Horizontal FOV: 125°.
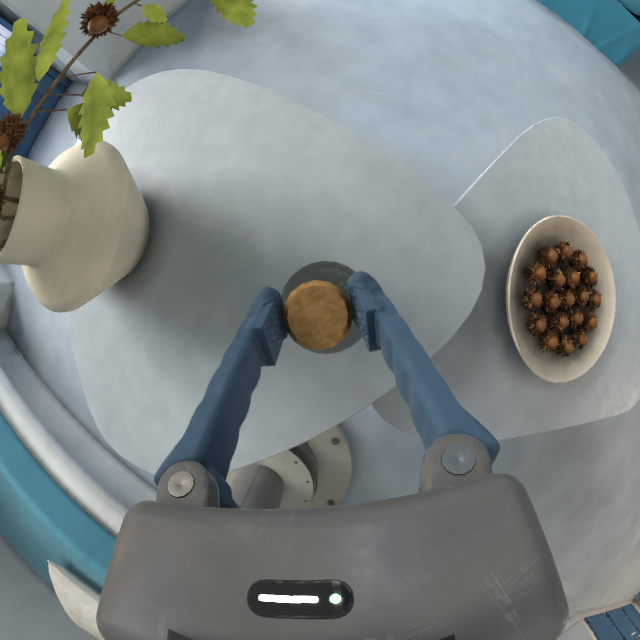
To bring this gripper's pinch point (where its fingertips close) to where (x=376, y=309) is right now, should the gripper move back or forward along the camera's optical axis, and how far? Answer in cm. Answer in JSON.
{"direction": "back", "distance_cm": 4.0}

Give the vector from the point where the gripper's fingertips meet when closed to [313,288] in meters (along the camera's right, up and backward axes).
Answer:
(-0.002, 0.008, 0.014)

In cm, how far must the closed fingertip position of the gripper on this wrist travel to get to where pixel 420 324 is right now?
24.1

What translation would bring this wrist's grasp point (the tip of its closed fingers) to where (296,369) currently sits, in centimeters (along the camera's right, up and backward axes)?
(-3.0, -7.6, -21.3)

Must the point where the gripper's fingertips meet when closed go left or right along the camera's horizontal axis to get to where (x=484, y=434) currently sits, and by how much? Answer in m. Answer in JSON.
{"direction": "right", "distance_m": 0.048}

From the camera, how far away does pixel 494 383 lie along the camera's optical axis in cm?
43.4

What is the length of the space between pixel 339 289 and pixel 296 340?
0.038 meters

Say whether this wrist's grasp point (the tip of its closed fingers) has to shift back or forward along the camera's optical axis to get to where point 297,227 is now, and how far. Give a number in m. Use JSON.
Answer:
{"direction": "forward", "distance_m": 0.198}

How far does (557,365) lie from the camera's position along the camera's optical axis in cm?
40.2

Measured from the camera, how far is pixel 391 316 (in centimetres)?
13.2

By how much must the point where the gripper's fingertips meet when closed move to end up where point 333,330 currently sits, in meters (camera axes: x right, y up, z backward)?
(0.009, -0.015, 0.013)

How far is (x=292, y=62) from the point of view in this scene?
77.7 centimetres

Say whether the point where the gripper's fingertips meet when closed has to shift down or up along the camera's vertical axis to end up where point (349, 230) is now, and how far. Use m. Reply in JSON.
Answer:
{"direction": "up", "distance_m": 0.107}

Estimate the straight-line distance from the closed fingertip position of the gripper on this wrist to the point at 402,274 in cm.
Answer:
22.9

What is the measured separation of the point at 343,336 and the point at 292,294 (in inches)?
1.46

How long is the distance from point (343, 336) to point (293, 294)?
0.037 m

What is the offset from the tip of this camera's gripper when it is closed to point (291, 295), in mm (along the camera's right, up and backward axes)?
(-14, 4, 12)

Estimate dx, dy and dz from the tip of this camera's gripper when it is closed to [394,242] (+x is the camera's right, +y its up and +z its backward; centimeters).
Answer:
(10.0, 9.2, -19.2)

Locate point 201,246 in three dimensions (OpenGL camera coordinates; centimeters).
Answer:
(-16.8, 10.4, -38.4)

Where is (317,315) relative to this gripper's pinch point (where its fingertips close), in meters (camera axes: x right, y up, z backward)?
(0.000, -0.007, 0.013)
